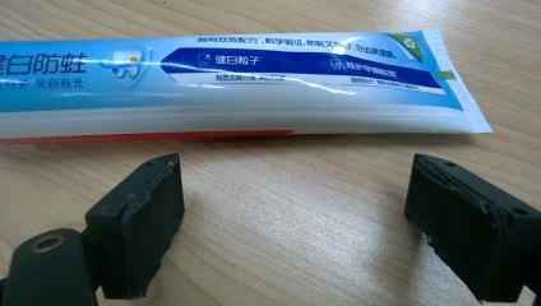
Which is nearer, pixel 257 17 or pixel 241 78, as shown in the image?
pixel 241 78

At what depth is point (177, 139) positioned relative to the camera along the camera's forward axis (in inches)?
4.67

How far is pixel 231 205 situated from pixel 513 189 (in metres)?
0.109

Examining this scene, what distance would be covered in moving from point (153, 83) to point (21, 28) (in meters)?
0.122

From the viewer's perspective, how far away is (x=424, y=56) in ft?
0.402

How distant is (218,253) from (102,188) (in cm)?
5.3

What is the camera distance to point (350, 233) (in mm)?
100

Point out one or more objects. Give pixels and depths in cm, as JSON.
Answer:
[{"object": "tube", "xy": [255, 82], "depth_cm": 9.8}]

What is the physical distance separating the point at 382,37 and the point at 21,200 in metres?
0.161

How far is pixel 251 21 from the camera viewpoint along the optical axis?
0.154 meters

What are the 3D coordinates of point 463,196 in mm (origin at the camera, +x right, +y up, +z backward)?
(47, -11, -66)

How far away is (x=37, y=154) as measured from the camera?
115mm

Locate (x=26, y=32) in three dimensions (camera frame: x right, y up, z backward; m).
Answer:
(-0.134, 0.066, -0.151)

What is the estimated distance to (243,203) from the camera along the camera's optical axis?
4.14 inches

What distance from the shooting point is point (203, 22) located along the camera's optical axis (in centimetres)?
15.4

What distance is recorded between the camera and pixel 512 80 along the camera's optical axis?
5.22 inches

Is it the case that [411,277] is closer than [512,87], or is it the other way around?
[411,277]

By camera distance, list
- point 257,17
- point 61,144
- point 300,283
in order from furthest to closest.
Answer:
point 257,17
point 61,144
point 300,283
